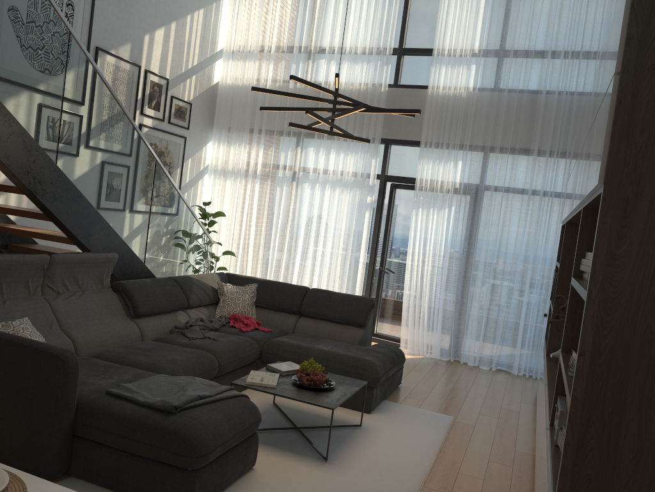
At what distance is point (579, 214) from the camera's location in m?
3.52

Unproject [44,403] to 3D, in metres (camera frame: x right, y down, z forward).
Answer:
(-1.36, 0.76, 2.73)

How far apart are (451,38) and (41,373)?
5525 mm

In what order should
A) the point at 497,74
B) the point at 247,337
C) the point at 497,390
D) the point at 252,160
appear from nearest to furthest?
the point at 247,337 < the point at 497,390 < the point at 497,74 < the point at 252,160

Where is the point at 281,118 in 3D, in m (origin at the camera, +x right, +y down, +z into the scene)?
(-0.59, -1.62, 7.21)

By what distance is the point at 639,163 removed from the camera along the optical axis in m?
1.93

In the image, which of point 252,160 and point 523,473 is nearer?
point 523,473

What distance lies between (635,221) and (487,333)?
14.8 ft

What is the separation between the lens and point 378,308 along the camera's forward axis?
7.22 meters

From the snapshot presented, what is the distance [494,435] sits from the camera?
4239 mm

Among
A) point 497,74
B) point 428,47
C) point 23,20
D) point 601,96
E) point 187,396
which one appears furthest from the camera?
point 428,47

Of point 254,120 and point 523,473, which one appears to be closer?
point 523,473

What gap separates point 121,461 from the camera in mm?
2710

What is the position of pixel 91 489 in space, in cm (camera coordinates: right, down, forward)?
(-114, 117, 274)

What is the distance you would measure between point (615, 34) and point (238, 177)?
18.7ft

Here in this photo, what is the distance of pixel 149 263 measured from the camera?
496 centimetres

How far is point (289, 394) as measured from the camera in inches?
138

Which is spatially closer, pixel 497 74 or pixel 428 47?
pixel 497 74

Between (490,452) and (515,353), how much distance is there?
2482mm

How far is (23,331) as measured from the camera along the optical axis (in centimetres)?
323

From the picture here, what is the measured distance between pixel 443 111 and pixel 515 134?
84 cm

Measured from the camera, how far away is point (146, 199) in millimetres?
4812

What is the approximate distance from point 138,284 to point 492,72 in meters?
4.45
